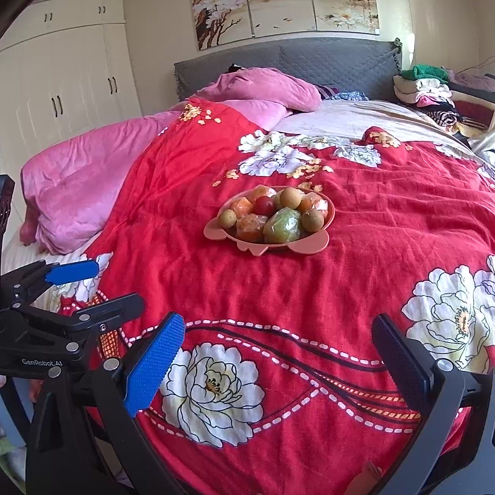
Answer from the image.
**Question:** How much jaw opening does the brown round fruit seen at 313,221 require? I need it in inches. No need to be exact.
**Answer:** 1 in.

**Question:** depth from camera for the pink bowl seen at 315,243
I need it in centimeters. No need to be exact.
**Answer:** 25 cm.

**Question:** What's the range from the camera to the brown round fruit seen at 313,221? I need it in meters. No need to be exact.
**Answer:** 0.25 m.

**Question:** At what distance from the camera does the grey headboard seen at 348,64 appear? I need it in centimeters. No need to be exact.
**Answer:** 145 cm.

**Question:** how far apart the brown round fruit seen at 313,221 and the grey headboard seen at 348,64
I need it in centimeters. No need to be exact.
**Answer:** 204 cm.

